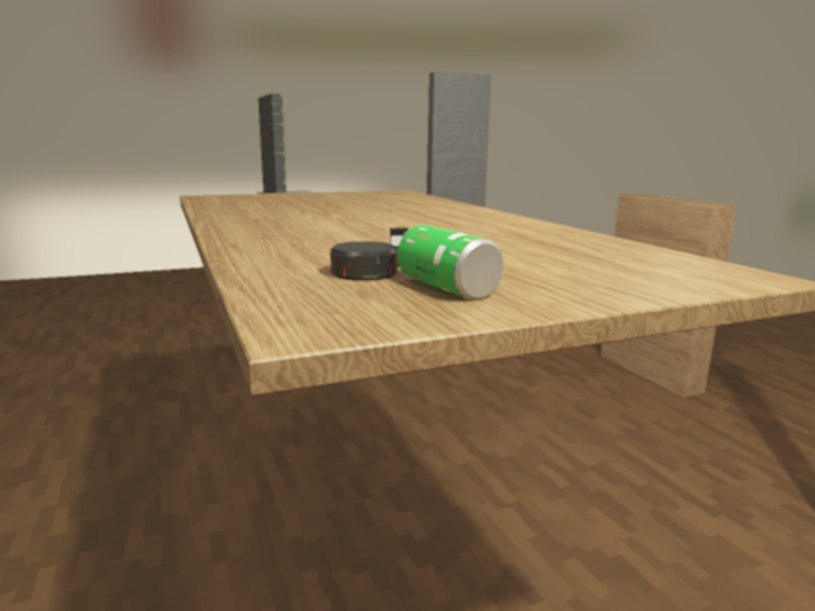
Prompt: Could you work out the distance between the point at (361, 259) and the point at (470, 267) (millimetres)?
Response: 149

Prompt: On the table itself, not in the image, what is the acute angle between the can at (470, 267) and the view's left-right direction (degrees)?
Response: 57

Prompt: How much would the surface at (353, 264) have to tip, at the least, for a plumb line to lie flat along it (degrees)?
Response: 0

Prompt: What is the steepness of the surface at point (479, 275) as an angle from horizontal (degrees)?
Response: 90

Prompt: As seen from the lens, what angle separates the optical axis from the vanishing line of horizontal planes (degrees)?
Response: 16

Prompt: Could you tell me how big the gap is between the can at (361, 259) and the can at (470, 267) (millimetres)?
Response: 12

